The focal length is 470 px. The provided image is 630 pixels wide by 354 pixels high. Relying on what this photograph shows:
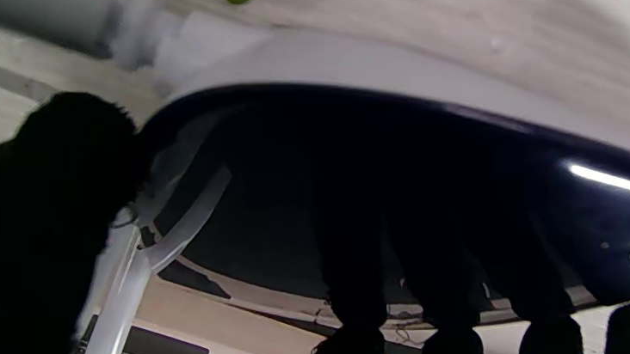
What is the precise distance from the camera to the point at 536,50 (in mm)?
73

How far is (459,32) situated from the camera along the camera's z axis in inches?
2.93

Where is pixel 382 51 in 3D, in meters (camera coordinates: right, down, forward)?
(0.012, -0.021, 0.078)

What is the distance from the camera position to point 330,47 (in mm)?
79

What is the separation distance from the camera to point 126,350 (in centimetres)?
41.4

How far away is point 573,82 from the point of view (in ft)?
0.25

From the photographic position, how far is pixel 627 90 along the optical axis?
0.07 metres

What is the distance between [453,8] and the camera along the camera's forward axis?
0.233ft

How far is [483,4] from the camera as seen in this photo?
0.07 meters

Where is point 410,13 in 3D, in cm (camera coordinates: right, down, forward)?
(1.6, -2.7, 7.4)
